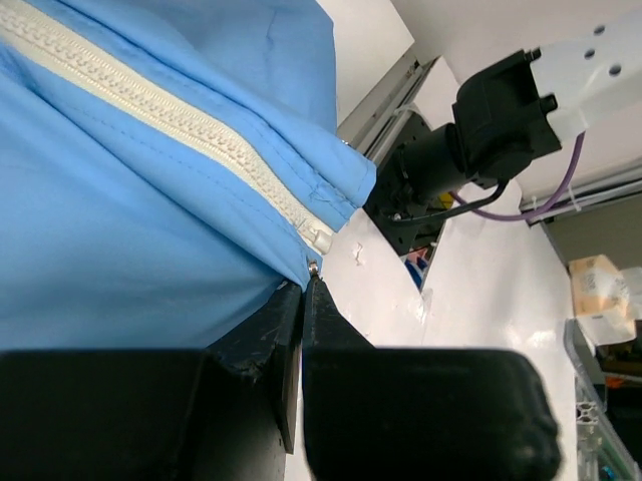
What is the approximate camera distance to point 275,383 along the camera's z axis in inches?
2.78

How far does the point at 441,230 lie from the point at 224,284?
0.372 metres

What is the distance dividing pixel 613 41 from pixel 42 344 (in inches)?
14.03

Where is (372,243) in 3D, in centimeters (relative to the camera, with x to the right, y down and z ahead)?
(4.5, -0.1, 34.3)

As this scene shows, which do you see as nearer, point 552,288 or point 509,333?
point 509,333

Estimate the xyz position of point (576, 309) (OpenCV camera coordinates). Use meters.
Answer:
(0.472, 0.120, 0.722)

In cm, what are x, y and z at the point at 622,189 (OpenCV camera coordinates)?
(45.3, -8.2, 58.5)

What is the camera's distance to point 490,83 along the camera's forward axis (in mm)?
310

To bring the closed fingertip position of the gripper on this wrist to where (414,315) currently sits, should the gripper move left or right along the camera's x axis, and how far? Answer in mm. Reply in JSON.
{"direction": "right", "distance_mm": 92}

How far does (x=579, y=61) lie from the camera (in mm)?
273

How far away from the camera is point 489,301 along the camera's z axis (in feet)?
1.613

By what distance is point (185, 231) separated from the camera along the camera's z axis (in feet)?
0.432

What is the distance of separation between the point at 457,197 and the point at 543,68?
20.3 cm

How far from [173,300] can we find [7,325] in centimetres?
4.5

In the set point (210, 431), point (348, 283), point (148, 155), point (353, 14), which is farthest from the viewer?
point (353, 14)

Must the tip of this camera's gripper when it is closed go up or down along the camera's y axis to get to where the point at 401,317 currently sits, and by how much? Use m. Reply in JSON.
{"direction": "down", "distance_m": 0.047}

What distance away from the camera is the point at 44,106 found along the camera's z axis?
0.401ft

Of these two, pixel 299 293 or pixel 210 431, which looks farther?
pixel 299 293

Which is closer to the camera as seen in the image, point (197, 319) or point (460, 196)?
point (197, 319)

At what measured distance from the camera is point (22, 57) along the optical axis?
12.0 cm

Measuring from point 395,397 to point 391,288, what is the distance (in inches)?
12.57

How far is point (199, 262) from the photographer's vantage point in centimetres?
13.1

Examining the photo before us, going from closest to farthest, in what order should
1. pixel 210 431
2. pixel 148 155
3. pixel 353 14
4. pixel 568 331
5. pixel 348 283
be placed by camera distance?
pixel 210 431 < pixel 148 155 < pixel 348 283 < pixel 353 14 < pixel 568 331

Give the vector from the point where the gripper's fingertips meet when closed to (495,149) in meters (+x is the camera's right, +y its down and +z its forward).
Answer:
(0.145, -0.092, 0.164)

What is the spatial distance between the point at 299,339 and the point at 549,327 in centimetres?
63.0

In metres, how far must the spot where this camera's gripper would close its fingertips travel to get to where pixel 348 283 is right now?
0.161

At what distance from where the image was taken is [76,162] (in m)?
0.124
